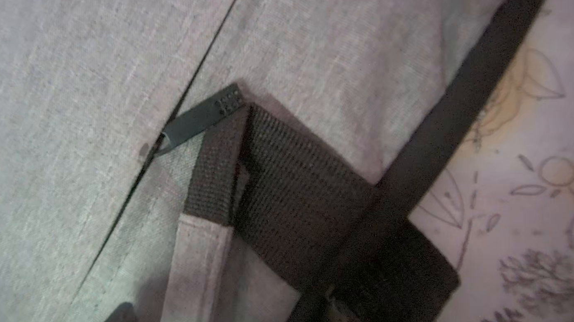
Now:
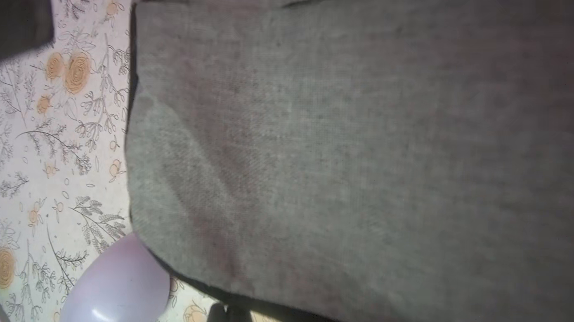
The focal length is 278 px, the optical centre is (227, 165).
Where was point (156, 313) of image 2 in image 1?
out of view
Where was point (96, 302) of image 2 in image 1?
out of view
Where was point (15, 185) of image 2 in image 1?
out of view
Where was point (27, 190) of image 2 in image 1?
out of view
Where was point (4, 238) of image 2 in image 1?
out of view
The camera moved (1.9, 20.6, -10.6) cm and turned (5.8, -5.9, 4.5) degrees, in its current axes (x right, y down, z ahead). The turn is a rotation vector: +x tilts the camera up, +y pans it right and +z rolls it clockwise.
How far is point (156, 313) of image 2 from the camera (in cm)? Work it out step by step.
In image 1: out of view, so can't triangulate
Depth by eye ≈ 18.7 cm
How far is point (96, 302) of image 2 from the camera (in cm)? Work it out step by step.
In image 1: out of view, so can't triangulate
Depth by eye ≈ 17.8 cm
